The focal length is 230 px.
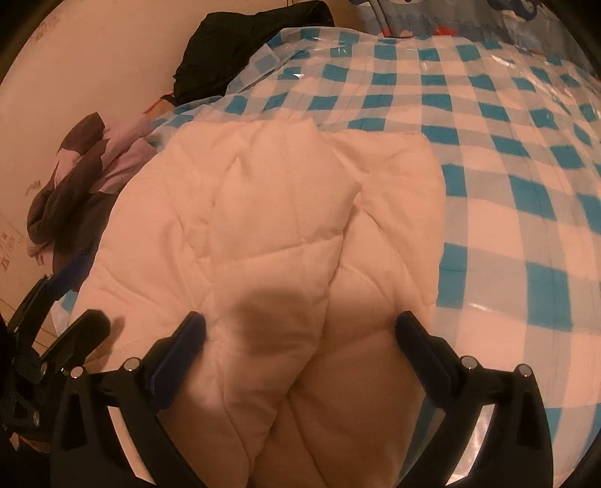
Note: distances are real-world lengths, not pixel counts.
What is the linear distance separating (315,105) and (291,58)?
8.87 inches

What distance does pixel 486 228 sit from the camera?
0.501ft

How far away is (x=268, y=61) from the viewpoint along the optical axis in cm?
46.0

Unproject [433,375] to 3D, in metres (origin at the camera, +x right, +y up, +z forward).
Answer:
(0.051, -0.048, 0.072)

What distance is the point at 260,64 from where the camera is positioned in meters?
0.466

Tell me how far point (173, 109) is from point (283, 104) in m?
0.325

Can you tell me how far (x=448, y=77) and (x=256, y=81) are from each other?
46.1cm

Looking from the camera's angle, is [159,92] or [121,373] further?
[159,92]

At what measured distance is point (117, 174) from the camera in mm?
291

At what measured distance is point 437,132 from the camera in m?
0.254

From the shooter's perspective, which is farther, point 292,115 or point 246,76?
point 246,76

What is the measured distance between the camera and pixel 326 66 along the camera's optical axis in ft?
1.331

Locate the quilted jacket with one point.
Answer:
[271, 240]

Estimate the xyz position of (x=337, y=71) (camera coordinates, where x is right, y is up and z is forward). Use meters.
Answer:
(0.076, 0.401, 0.399)

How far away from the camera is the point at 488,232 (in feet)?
0.493

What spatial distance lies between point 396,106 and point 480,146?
0.545ft

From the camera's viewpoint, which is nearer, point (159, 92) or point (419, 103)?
point (419, 103)

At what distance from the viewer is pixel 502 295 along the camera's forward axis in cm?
11.9
